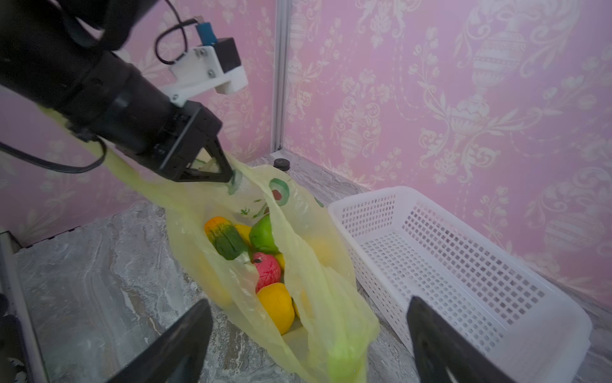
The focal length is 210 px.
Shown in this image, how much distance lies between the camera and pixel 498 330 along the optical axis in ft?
1.241

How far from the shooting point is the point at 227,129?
28.34 inches

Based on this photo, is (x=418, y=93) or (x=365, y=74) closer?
(x=418, y=93)

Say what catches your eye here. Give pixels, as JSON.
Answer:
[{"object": "plastic bag", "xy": [318, 281]}]

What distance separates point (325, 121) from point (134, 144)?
65.0 cm

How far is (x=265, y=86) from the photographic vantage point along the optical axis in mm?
776

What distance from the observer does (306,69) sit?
2.434 feet

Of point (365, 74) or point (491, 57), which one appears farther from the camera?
point (365, 74)

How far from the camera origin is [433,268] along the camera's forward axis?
473 mm

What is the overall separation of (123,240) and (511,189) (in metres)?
0.865

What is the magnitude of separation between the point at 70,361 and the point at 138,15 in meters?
0.396

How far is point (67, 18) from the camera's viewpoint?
0.418ft

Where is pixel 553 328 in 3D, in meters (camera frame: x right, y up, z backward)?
(0.365, -0.198, -0.318)

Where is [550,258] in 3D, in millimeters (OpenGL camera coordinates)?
(580, -161, -511)

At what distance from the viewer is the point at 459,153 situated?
0.551m

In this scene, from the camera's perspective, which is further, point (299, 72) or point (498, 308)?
point (299, 72)

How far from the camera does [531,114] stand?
1.481ft

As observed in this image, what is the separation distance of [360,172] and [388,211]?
23.4cm
